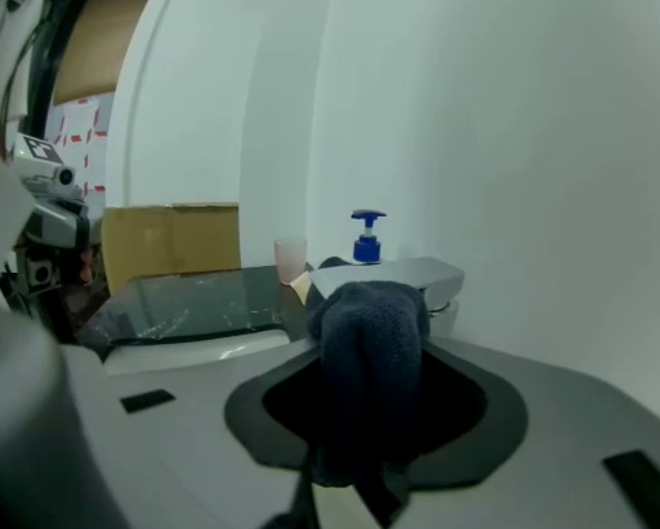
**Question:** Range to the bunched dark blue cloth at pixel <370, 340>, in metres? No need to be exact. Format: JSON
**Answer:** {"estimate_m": 0.08}

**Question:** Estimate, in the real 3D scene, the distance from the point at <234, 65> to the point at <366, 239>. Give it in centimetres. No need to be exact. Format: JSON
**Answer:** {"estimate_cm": 105}

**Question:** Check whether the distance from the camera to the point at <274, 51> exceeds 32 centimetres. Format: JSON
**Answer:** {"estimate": true}

